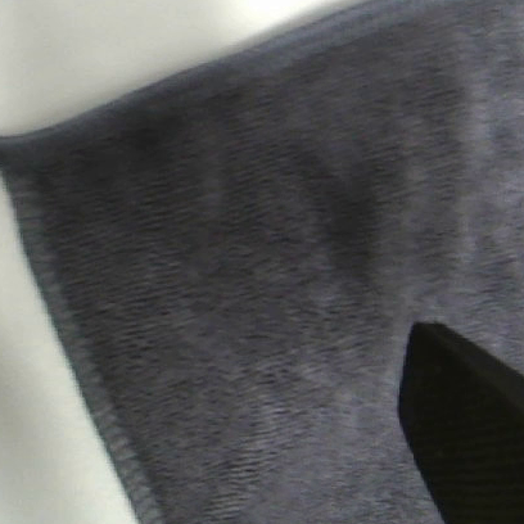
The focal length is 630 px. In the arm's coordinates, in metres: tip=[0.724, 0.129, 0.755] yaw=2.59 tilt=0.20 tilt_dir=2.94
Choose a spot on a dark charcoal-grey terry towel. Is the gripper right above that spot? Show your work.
Dark charcoal-grey terry towel: at (243, 231)
Going straight down, the gripper lands at: (163, 315)
Error right in the image: about 0.018 m
Error up in the image: about 0.018 m
Image right, in the arm's axes = (cos(yaw), sin(yaw)) = (cos(2.59), sin(2.59)) = (-0.852, 0.524)
Image up, in the arm's axes = (-sin(yaw), cos(yaw)) = (-0.524, -0.852)
Move = error right * image right + error up * image up = 0.018 * (-0.852, 0.524) + 0.018 * (-0.524, -0.852) = (-0.025, -0.006) m
Target = tip + move = (0.724, 0.129) + (-0.025, -0.006) = (0.699, 0.123) m
Length of the move = sqrt((-0.025)^2 + (-0.006)^2) = 0.026 m
Lined up (within 0.02 m)? 0.026 >= 0.02, so no
